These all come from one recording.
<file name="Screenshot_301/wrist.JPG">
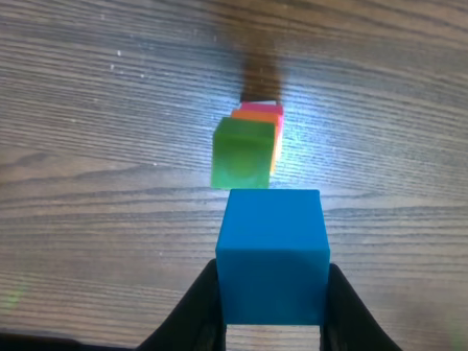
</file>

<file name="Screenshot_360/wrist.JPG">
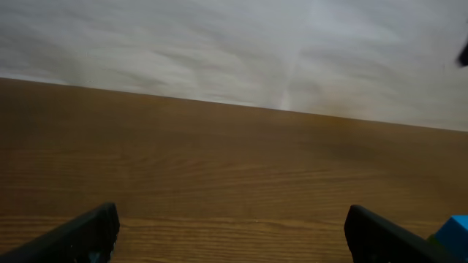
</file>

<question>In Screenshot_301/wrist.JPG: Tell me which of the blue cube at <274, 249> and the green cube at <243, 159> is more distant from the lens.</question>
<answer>green cube</answer>
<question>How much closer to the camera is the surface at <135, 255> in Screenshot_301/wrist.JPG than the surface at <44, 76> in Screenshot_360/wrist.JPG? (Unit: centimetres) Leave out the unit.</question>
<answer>25.7</answer>
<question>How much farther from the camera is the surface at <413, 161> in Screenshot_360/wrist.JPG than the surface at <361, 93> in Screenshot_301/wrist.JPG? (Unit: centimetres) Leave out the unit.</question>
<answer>32.6</answer>
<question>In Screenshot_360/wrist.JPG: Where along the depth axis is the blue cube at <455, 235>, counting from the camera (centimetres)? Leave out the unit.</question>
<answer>21.8</answer>
